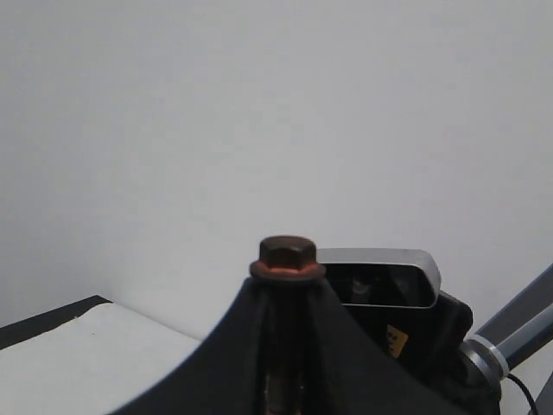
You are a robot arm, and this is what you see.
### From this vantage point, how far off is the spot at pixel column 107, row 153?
79.5 cm or so.

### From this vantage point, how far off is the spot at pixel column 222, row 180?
72.2 cm or so.

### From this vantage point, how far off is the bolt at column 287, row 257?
10.6 cm or so.

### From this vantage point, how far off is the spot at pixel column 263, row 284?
10.6 cm or so.

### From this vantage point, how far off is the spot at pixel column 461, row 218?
60.4 cm or so.

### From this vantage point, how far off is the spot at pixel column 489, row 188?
58.6 cm or so.

